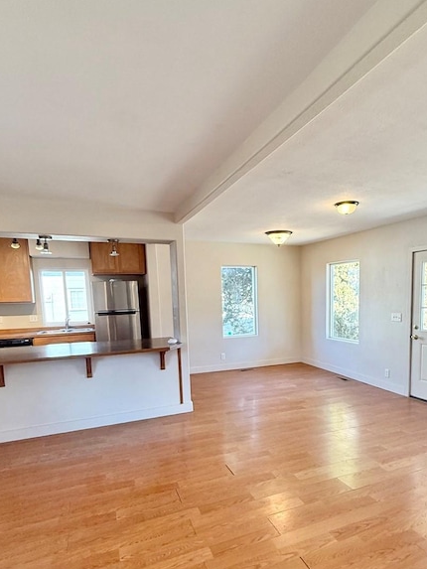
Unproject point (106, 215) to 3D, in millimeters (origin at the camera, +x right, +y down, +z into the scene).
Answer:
(-1141, -693, 4036)

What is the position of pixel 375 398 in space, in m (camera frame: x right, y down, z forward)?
(2.28, 1.61, 4.42)

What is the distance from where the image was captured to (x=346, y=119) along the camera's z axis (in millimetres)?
2055

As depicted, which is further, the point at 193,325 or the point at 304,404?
the point at 193,325

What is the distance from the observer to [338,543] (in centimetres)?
174

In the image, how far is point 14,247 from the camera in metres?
5.59

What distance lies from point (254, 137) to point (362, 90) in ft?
2.28

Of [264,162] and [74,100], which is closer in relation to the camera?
[74,100]

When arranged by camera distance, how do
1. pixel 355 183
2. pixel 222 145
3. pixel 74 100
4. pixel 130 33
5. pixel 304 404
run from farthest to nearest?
pixel 304 404
pixel 355 183
pixel 222 145
pixel 74 100
pixel 130 33

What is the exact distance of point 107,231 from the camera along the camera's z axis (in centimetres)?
402

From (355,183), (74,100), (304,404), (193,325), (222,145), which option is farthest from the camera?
(193,325)

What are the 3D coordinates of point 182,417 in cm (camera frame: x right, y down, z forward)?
(-38, 167, 407)

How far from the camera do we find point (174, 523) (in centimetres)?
203

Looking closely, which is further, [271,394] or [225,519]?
[271,394]

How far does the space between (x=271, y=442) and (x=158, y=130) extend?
9.17 ft

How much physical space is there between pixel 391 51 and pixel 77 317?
619 centimetres

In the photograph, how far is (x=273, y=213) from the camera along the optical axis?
4.25m

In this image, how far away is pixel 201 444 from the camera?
324cm

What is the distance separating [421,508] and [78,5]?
3133mm

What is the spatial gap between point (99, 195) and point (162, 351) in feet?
5.78

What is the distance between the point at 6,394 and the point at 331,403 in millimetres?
3810

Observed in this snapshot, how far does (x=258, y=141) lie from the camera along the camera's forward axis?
2234mm

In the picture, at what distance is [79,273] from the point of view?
6.60 metres
